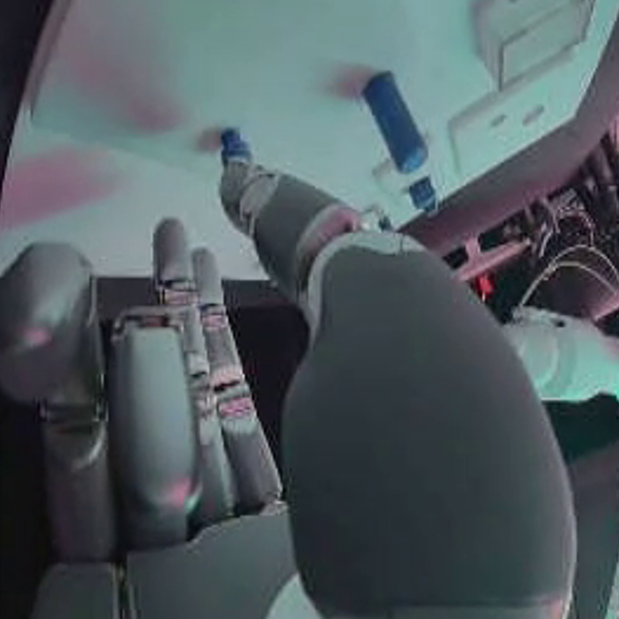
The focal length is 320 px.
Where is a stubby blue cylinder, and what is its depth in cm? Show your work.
Location: (401, 132)
Edge pixels: (374, 79), (417, 168)
Apparent size = sqrt((417 - 374)^2 + (168 - 79)^2) = 99 px
True size ≈ 4.0 cm
Distance = focal length * true size / apparent size = 320 * 4.0 / 99 = 12.9 cm
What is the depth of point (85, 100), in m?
0.085
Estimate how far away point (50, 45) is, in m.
0.063
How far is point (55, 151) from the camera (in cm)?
9.7
